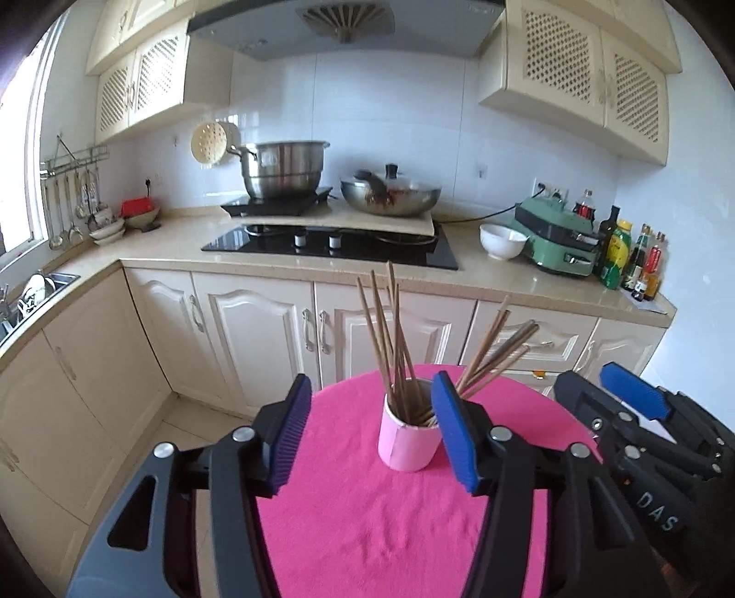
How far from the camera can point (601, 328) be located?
63.5 centimetres

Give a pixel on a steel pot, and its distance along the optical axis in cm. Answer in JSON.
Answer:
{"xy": [283, 170], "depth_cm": 75.3}

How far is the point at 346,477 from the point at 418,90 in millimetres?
1215

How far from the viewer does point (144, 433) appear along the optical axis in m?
0.889

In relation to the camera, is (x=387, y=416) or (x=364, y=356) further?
(x=364, y=356)

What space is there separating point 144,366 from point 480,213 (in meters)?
1.595

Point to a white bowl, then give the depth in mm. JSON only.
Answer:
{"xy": [503, 239], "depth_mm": 731}

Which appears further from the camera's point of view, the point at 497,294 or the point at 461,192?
the point at 461,192

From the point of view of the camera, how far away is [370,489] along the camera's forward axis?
0.311m

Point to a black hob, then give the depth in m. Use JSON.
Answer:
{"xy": [331, 244], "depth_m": 0.747}

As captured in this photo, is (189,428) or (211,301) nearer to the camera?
(211,301)

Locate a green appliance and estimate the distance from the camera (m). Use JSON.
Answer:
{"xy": [556, 239], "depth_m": 0.681}

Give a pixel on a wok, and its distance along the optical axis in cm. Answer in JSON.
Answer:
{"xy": [391, 196], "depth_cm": 71.4}

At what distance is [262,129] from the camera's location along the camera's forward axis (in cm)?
100.1

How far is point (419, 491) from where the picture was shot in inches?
12.14

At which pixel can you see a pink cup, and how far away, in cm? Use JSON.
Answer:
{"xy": [407, 442], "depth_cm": 29.7}

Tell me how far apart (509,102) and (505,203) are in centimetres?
44.1

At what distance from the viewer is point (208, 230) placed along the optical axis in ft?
3.113

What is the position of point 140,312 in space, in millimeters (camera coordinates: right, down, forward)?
(-929, 18, 868)

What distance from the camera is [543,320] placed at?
656 millimetres

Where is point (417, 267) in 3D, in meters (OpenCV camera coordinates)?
(0.119, -0.100, 0.699)

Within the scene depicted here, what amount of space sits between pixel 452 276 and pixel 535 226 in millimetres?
374

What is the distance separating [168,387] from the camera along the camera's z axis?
1.086 meters
